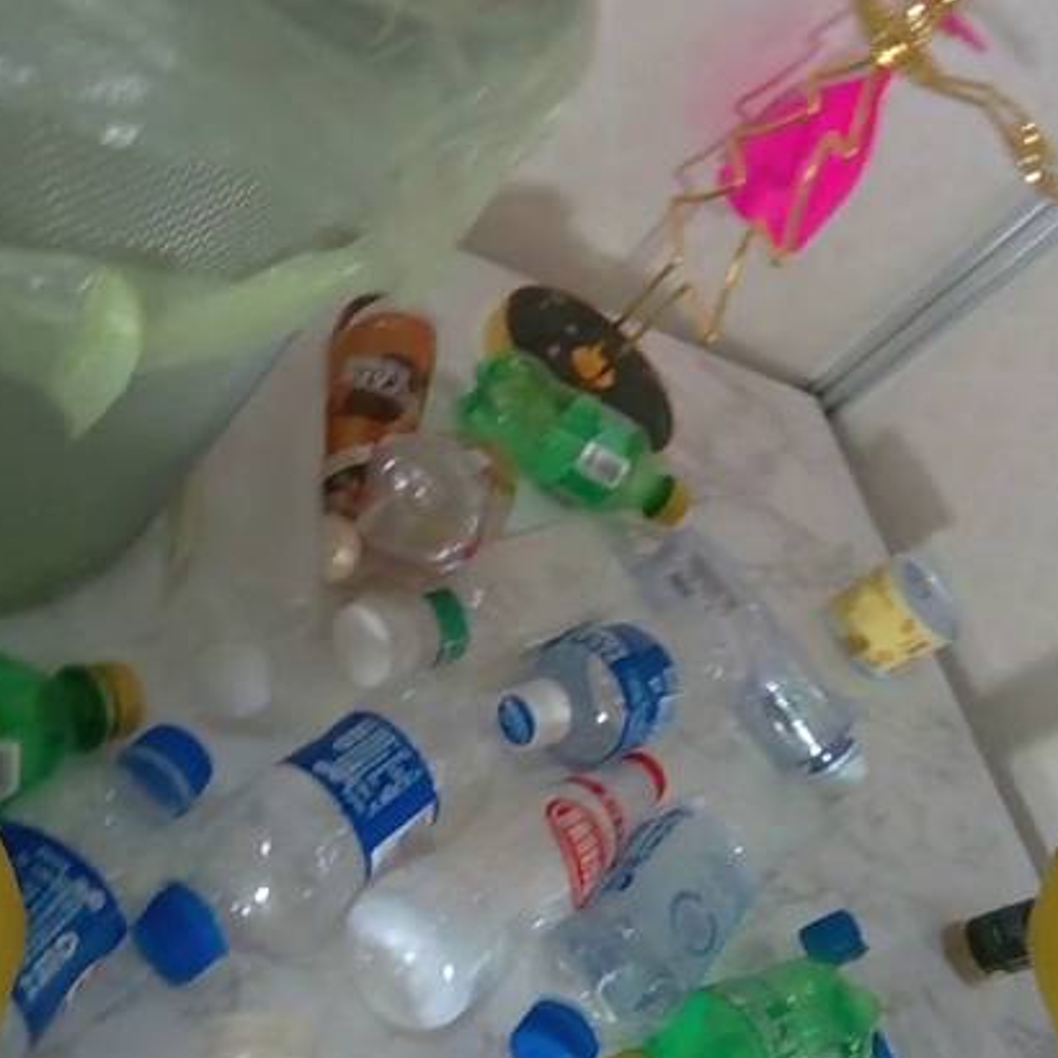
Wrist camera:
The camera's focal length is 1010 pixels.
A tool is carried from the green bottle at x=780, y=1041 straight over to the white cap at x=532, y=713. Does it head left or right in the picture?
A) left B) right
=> A)
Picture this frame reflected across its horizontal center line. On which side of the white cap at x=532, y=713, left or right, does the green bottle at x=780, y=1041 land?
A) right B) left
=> A)
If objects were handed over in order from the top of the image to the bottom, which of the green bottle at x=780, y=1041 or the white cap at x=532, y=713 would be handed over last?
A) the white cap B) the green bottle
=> B)
